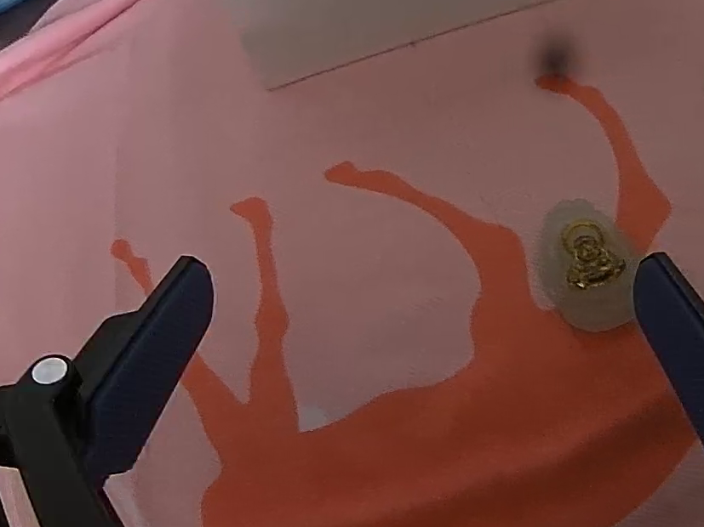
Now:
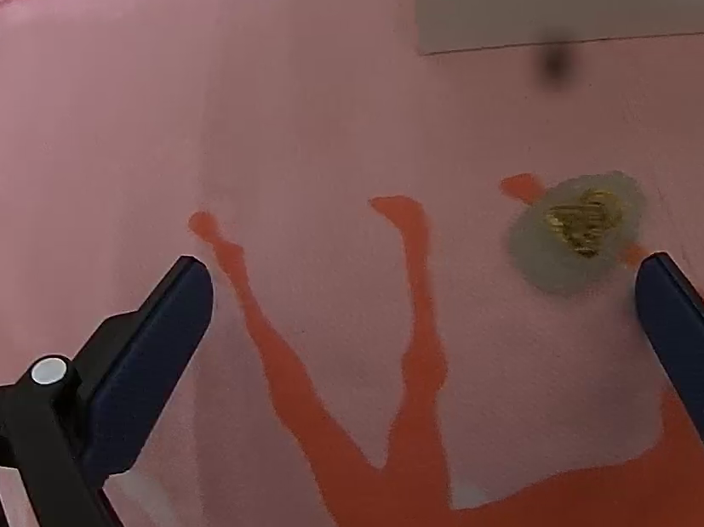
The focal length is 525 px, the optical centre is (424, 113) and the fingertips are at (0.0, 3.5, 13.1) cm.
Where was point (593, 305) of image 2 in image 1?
[405, 250]
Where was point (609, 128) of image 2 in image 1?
[418, 110]
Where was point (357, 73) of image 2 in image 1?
[221, 116]
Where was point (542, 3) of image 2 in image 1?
[353, 24]
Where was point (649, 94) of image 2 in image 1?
[456, 75]
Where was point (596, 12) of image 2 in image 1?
[397, 20]
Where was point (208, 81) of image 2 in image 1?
[119, 146]
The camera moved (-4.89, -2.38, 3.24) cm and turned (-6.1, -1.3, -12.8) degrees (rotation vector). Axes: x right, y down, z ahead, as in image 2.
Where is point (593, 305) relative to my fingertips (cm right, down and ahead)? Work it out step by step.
Match in image 1: (405, 250)
Lens distortion: too large to triangulate
Depth ≈ 11.3 cm
Right of the camera ≈ 4.0 cm
Down from the camera ≈ 4.5 cm
From the fingertips = (right, down, depth) - fingertips = (4.0, 4.5, 11.3) - (0.0, 3.5, 13.1) = (4.0, 1.0, -1.8) cm
Between the fingers? maybe
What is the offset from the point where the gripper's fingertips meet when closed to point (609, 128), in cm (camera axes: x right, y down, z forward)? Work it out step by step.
Match in image 1: (418, 110)
Lens distortion: small
With the camera's turn undone = (418, 110) rotated by (6.1, 1.3, 12.8) degrees = (437, 54)
Parallax in x = 437 - 609 = -172 px
Pixels from centre = 437 - 424 = 13 px
Depth = (focal length * move right - pixels from centre * move ahead) / parallax = (525 * (-4.89) - 13 * 3.24) / (-172) = (-2567.25 - 42.12) / (-172) = -2609.37 / (-172) = 15.2 cm
Right of the camera ≈ 5.6 cm
Down from the camera ≈ 0.4 cm
From the fingertips = (right, down, depth) - fingertips = (5.6, 0.4, 15.2) - (0.0, 3.5, 13.1) = (5.6, -3.1, 2.1) cm
Between the fingers? no
